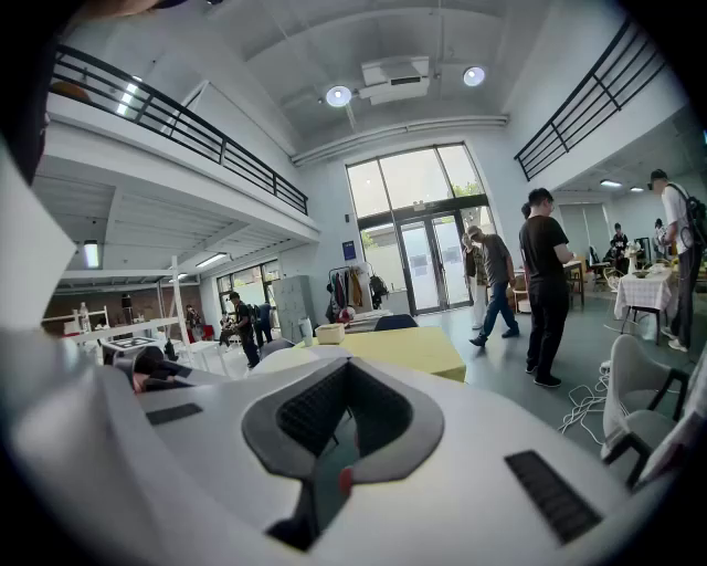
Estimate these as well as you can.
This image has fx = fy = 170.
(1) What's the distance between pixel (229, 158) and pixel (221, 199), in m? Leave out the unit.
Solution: 0.99
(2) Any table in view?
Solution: Yes.
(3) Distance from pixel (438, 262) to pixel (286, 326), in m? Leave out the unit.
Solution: 4.05
